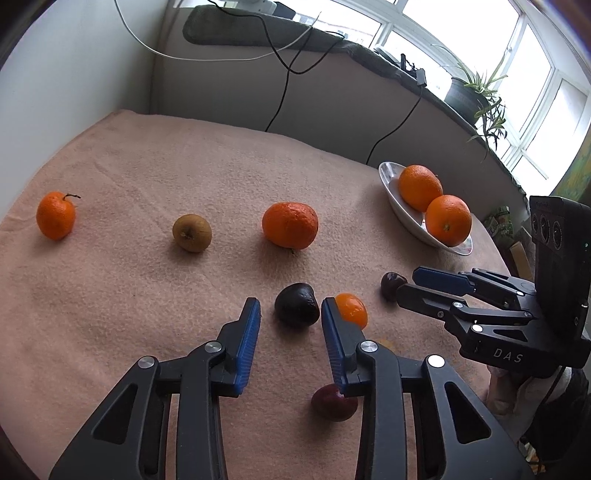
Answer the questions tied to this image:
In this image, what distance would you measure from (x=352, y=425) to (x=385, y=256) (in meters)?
0.158

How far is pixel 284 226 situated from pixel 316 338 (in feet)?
0.252

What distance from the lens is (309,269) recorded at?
17.0 centimetres

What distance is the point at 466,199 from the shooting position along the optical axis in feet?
1.993

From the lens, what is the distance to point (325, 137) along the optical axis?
1.437 feet

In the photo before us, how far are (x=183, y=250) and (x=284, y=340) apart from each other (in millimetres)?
89

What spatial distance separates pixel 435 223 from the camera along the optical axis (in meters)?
0.224

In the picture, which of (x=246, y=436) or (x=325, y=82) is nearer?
(x=246, y=436)

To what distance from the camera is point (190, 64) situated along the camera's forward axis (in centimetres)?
29.1

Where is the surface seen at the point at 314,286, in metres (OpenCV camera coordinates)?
(0.017, 0.029, 0.161)

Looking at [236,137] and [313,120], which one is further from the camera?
[313,120]

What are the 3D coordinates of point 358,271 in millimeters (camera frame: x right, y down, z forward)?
(57, 22, 186)

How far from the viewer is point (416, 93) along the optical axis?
35.6cm

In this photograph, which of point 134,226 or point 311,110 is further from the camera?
point 311,110

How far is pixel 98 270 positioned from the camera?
0.107m

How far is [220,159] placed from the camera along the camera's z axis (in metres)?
0.219

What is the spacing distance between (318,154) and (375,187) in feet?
0.309
